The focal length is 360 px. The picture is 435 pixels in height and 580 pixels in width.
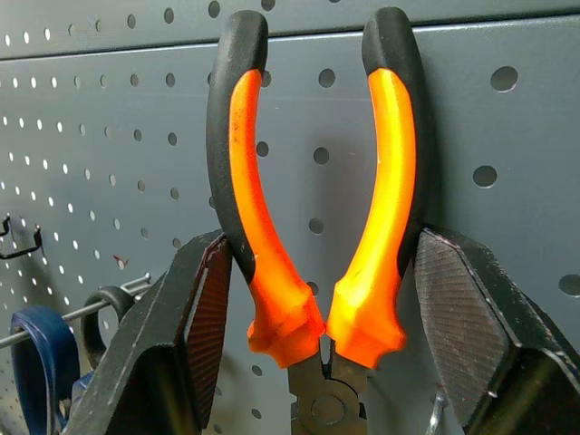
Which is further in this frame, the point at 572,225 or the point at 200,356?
the point at 572,225

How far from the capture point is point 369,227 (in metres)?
0.089

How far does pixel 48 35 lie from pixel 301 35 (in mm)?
168

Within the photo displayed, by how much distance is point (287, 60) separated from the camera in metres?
0.126

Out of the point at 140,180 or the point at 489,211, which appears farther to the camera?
the point at 140,180

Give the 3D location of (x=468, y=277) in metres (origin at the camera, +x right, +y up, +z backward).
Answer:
(0.036, -0.012, -0.069)

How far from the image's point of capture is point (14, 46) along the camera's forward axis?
8.87 inches

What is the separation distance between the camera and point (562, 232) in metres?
0.097

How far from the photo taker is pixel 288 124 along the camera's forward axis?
5.21 inches

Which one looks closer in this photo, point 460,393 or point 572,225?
point 460,393

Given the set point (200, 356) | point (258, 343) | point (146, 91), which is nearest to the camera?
point (200, 356)

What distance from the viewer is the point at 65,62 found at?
199 mm

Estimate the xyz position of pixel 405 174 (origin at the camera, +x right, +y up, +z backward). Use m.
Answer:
(0.028, 0.009, -0.083)

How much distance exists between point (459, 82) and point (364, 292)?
0.065 m

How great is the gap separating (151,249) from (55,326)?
0.060 metres

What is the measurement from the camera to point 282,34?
12.5 centimetres

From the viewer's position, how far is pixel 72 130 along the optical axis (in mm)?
211

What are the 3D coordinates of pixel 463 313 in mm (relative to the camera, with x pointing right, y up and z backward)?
(36, -20, -70)

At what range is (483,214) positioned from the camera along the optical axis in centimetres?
10.5

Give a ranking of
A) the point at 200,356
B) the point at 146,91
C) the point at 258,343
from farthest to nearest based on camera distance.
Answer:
the point at 146,91
the point at 258,343
the point at 200,356

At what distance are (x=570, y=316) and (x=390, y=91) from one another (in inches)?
3.28

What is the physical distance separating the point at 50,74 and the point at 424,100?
8.63 inches

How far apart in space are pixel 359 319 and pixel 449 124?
63mm
